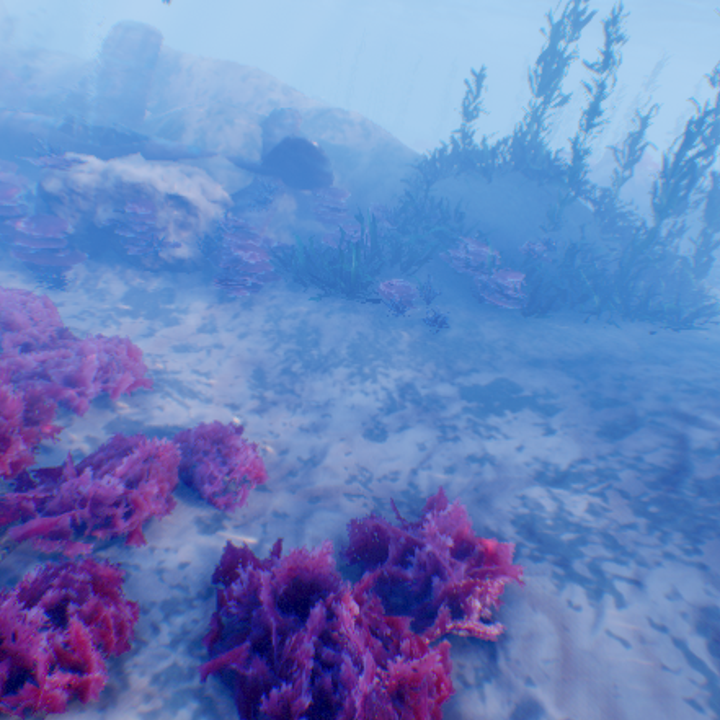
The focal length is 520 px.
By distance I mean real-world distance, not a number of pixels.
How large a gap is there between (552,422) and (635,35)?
169ft

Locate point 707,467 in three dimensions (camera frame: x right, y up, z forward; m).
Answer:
(4.00, -1.20, 6.16)

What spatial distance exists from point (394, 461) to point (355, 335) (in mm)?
3995

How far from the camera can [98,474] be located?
511 cm

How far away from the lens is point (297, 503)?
631 centimetres

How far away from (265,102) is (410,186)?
299 inches

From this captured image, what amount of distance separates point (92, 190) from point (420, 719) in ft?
39.3

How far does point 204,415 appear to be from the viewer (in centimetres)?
804

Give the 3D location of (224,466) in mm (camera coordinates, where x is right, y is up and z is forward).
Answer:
(-1521, -1154, 6067)

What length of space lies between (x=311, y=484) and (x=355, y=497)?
624 millimetres

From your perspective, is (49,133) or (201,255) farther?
(49,133)

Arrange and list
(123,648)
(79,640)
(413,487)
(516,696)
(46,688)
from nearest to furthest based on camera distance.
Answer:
1. (46,688)
2. (79,640)
3. (123,648)
4. (516,696)
5. (413,487)

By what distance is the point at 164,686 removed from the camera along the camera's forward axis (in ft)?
11.9

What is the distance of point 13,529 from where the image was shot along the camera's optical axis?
452cm

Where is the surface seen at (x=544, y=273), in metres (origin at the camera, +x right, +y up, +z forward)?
(4.36, 2.09, 12.14)

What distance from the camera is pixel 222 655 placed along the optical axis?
3626 mm

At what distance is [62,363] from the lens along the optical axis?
7.43m

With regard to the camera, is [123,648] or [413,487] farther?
[413,487]

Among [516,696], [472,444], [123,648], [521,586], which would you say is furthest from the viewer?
[472,444]

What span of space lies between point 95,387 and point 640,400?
7828 millimetres

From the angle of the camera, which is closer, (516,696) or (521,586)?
(516,696)

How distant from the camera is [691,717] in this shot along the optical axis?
3.92m

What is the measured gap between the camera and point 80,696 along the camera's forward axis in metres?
3.41
